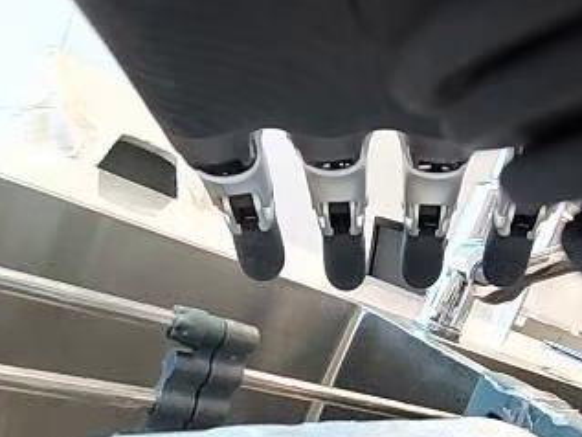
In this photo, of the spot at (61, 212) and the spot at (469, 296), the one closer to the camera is the spot at (61, 212).
